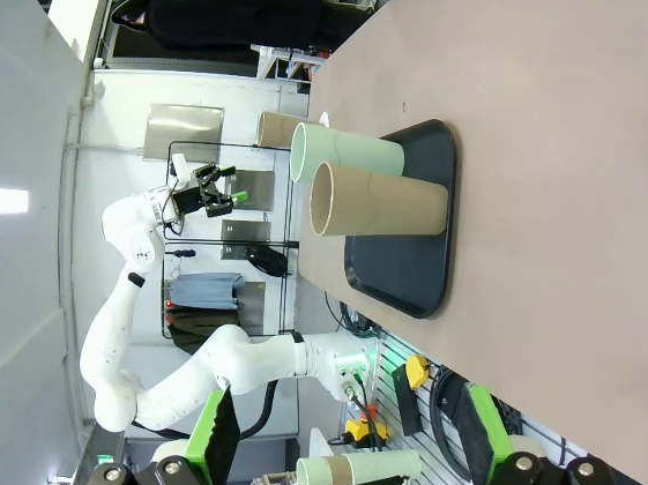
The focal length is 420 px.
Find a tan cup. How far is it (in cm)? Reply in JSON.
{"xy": [354, 202], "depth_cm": 43.9}
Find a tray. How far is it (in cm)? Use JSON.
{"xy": [400, 271], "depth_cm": 61.8}
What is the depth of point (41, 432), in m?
2.883
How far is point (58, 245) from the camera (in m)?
3.462
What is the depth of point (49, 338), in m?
3.178
